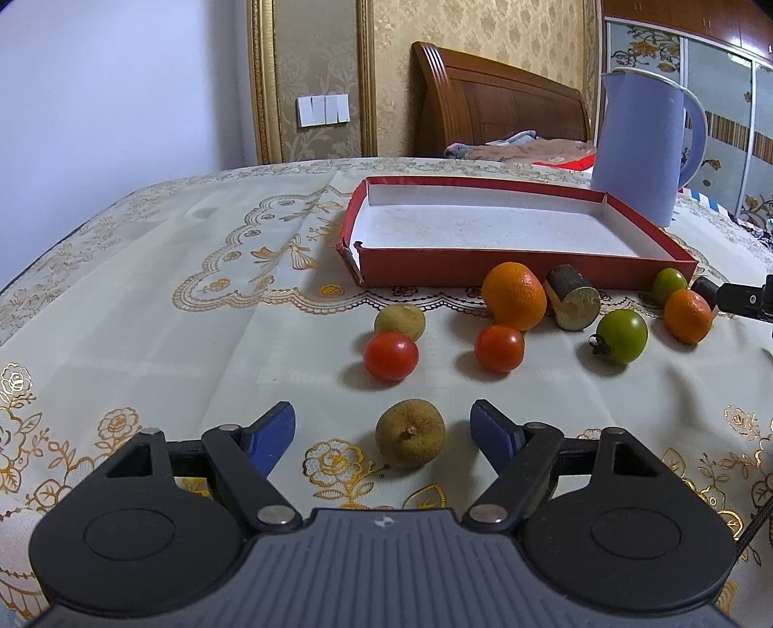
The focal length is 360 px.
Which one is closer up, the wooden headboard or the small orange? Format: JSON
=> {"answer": "small orange"}
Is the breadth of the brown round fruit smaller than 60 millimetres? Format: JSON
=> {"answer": true}
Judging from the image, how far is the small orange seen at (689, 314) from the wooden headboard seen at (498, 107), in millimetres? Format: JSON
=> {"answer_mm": 1532}
